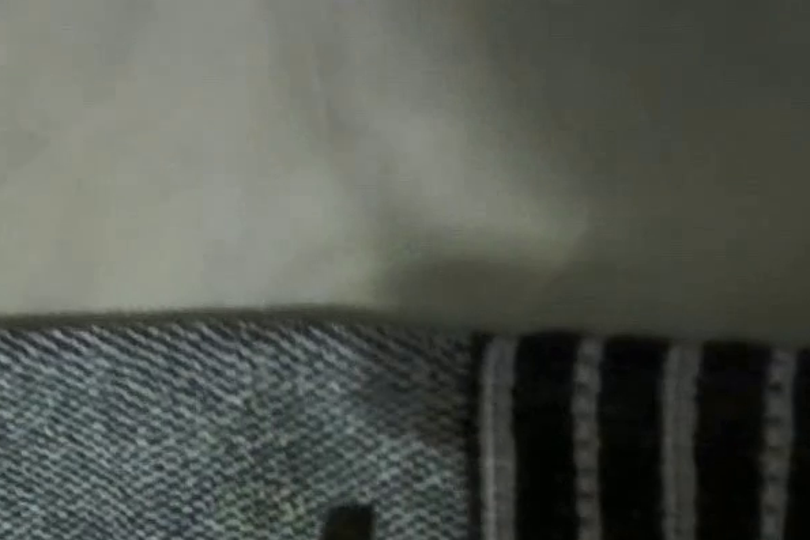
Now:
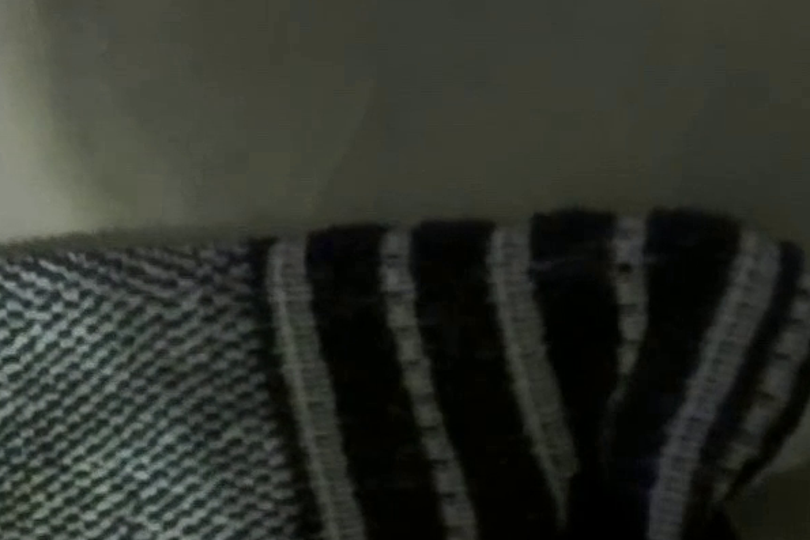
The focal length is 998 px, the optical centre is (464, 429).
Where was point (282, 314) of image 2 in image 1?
[488, 394]
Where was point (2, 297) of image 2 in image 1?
[276, 351]
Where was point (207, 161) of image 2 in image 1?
[442, 264]
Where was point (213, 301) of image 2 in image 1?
[437, 377]
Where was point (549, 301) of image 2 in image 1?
[701, 413]
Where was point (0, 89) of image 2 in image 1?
[289, 190]
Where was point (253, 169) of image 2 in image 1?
[477, 274]
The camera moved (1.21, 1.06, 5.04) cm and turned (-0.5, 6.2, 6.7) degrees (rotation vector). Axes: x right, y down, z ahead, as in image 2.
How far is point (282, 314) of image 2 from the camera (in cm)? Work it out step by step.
Same point in image 1: (488, 394)
Lens distortion: small
Without the rotation = (488, 394) rotated by (0.5, -6.2, -6.7) degrees = (375, 389)
Shift in x = 375 - 282 = 93 px
Pixels from centre = 375 - 464 = -89 px
Depth = (focal length × move right - pixels from centre × move ahead) / shift = (998 × 1.21 - (-89) × 5.04) / 93 = (1207.58 - (-448.56)) / 93 = 1656.14 / 93 = 17.8 cm
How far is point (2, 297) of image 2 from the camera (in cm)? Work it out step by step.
Same point in image 1: (276, 351)
Lens distortion: small
Without the rotation = (276, 351) rotated by (0.5, -6.2, -6.7) degrees = (153, 370)
Shift in x = 153 - 2 = 151 px
Pixels from centre = 153 - 464 = -311 px
Depth = (focal length × move right - pixels from centre × move ahead) / shift = (998 × 1.21 - (-311) × 5.04) / 151 = (1207.58 - (-1567.44)) / 151 = 2775.02 / 151 = 18.4 cm
